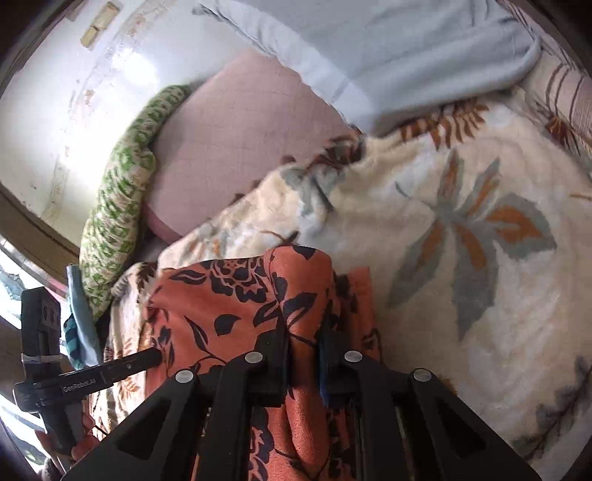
What distance is there between the pink pillow located at column 237, row 144 and the spot at column 486, row 290 in millimeters? Digits only.
Answer:
385
From the camera, how far is the spot at column 340, row 77 in millimeters? Digits only.
Answer:
159
Compute the norm of the vector from the spot at column 444, row 154 to the spot at column 192, row 109. [millimeters] Digits only.
Answer:
421
